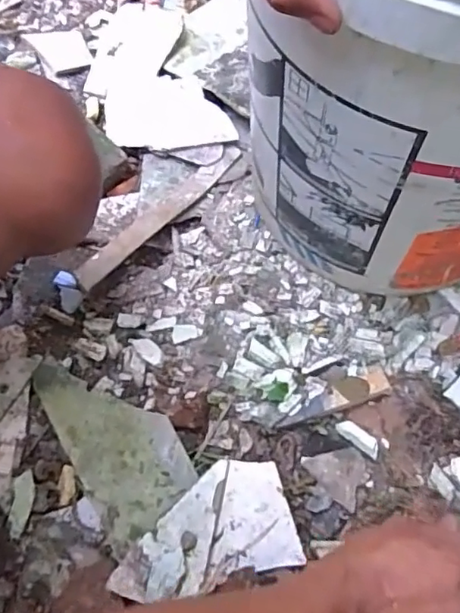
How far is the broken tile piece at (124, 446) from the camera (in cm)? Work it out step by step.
Edge pixels: (46, 360), (135, 542)
True span ~ 17.7 cm
Span in pixels = sqrt((135 - 46)**2 + (542 - 360)**2) = 203 px
Focal length ~ 570 px
Distance from the camera = focal length * true span / span in pixels = 570 * 17.7 / 203 = 49.7 cm
